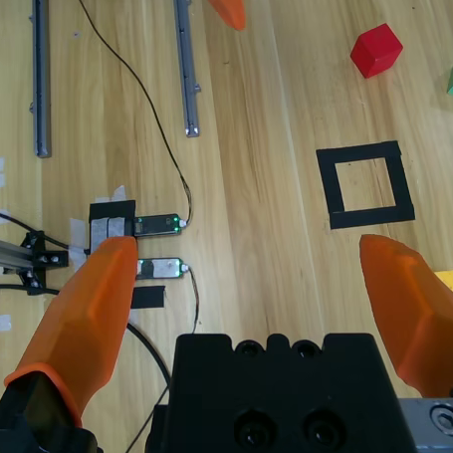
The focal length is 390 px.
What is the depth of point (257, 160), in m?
0.48
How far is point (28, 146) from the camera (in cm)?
49.4
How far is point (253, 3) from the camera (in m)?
0.53
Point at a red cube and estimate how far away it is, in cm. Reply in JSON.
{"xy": [378, 47], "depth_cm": 46.6}
